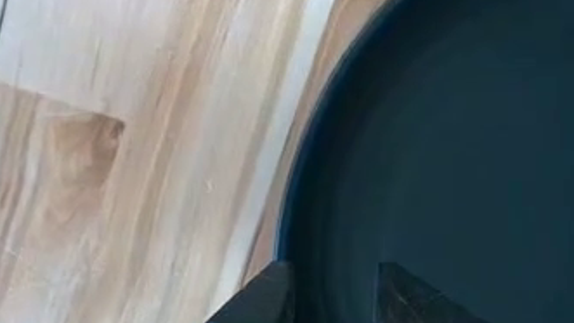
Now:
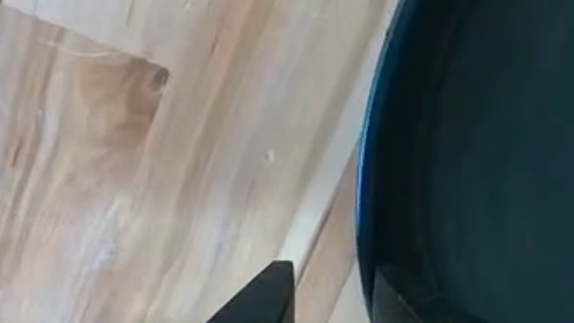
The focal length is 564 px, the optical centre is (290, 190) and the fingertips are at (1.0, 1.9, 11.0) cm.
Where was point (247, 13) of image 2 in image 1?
[181, 75]
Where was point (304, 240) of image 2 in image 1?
[241, 254]
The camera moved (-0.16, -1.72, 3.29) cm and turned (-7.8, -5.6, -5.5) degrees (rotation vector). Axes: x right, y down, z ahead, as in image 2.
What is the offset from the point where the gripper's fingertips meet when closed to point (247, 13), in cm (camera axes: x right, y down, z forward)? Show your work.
In image 1: (181, 75)
Lens distortion: small
Corrected for the turn = (181, 75) rotated by (7.8, 5.6, 5.5) degrees = (250, -13)
Disparity in y = -13 - 13 = -26 px
Pixels from centre = -13 - 190 = -203 px
Depth = (focal length · move down - pixels from centre · move ahead) / disparity = (564 · (-1.72) - (-203) · 3.29) / (-26) = (-970.08 - (-667.87)) / (-26) = -302.21 / (-26) = 11.6 cm
Right of the camera = (x - centre x) · depth / focal length = (247 - 290) · 11.6 / 564 = -0.9 cm
Down from the camera = (y - centre y) · depth / focal length = (13 - 190) · 11.6 / 564 = -3.6 cm
From the fingertips = (right, down, depth) - fingertips = (-0.9, -3.6, 11.6) - (1.0, 1.9, 11.0) = (-1.9, -5.5, 0.6) cm
Would the fingertips close on that exact spot? no
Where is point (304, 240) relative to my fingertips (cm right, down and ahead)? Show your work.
In image 1: (241, 254)
Lens distortion: small
Corrected for the turn = (241, 254) rotated by (7.8, 5.6, 5.5) degrees = (294, 175)
Disparity in y = 175 - 240 = -65 px
Pixels from centre = 175 - 190 = -15 px
Depth = (focal length · move down - pixels from centre · move ahead) / disparity = (564 · (-1.72) - (-15) · 3.29) / (-65) = (-970.08 - (-49.35)) / (-65) = -920.73 / (-65) = 14.2 cm
Right of the camera = (x - centre x) · depth / focal length = (304 - 290) · 14.2 / 564 = 0.4 cm
Down from the camera = (y - centre y) · depth / focal length = (240 - 190) · 14.2 / 564 = 1.3 cm
From the fingertips = (right, down, depth) - fingertips = (0.4, 1.3, 14.2) - (1.0, 1.9, 11.0) = (-0.6, -0.6, 3.2) cm
Would the fingertips close on that exact spot? no
